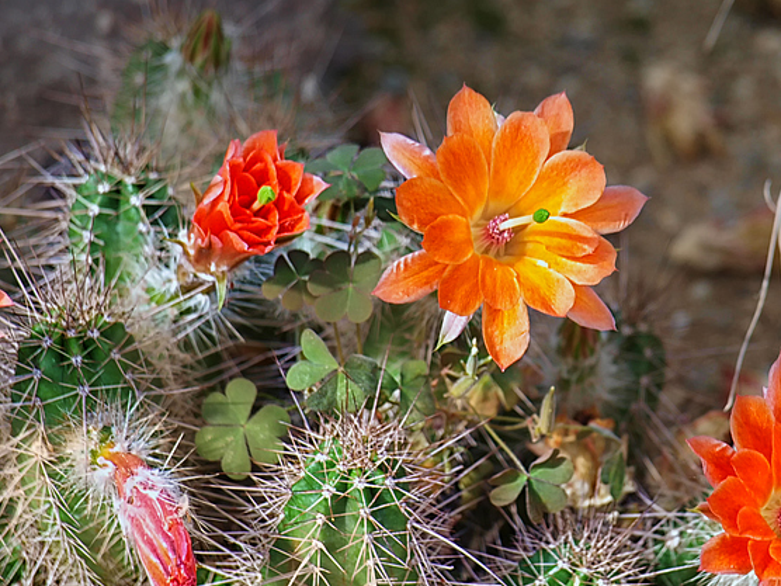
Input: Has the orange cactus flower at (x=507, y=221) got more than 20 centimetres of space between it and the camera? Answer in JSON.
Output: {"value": true}
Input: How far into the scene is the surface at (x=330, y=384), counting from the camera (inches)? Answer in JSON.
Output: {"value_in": 13.8}
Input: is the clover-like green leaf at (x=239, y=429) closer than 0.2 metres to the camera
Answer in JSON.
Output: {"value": false}
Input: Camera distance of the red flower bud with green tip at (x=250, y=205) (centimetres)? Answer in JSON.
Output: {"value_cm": 34.5}
